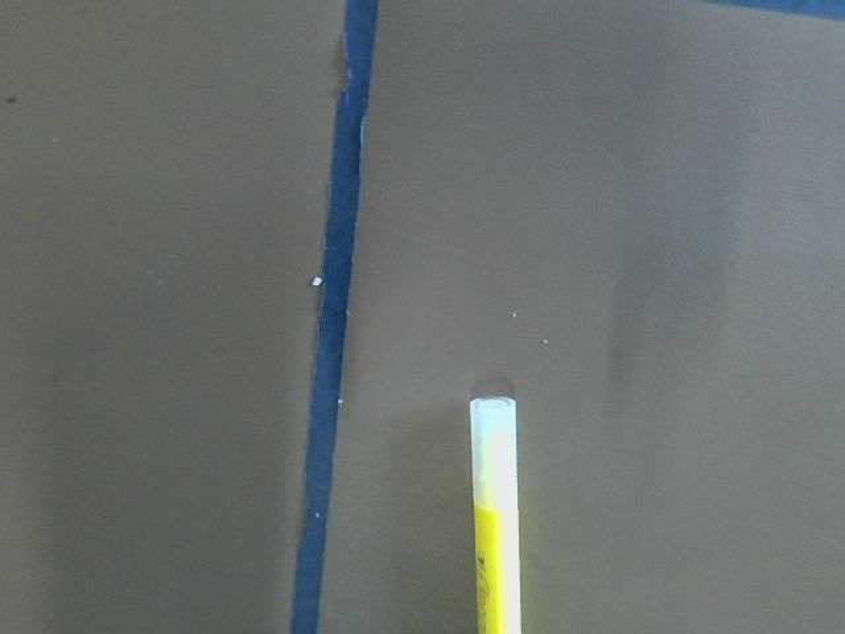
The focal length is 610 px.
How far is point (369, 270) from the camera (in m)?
0.208
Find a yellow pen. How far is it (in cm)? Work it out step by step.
Pixel: (491, 415)
Edge pixels: (474, 515), (517, 514)
Apparent span = √((517 - 474)² + (515 - 514)²) = 43 px
Physical span ≈ 1.6 cm
Distance from the camera = focal length · physical span / apparent span = 610 · 1.6 / 43 = 22.7 cm
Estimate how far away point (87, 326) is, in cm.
21.0
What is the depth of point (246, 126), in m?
0.200
